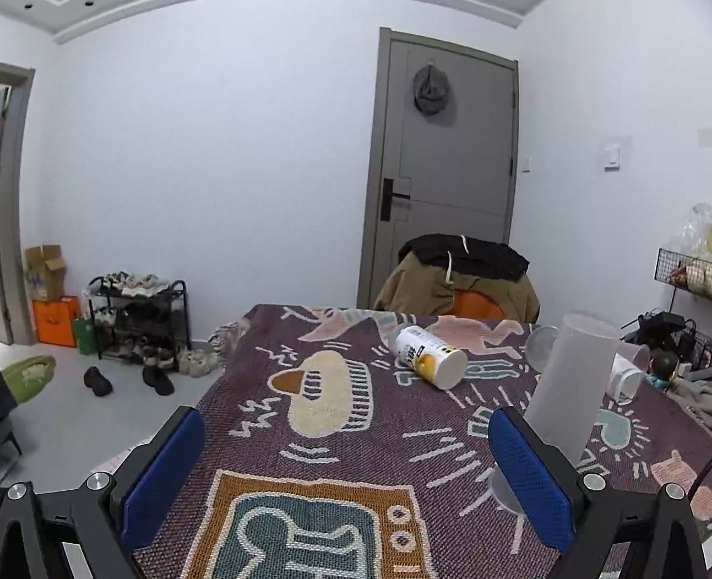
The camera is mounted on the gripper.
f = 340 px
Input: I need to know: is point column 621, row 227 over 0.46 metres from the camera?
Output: yes
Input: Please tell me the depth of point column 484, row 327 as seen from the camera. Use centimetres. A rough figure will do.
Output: That's 66 centimetres.
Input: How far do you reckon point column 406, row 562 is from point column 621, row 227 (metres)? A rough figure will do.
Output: Around 1.33 metres, point to point.
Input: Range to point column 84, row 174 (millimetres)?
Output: About 1588 millimetres from the camera.
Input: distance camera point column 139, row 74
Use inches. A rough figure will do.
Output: Its depth is about 58 inches.
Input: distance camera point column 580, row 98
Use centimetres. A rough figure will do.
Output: The depth is 113 centimetres.
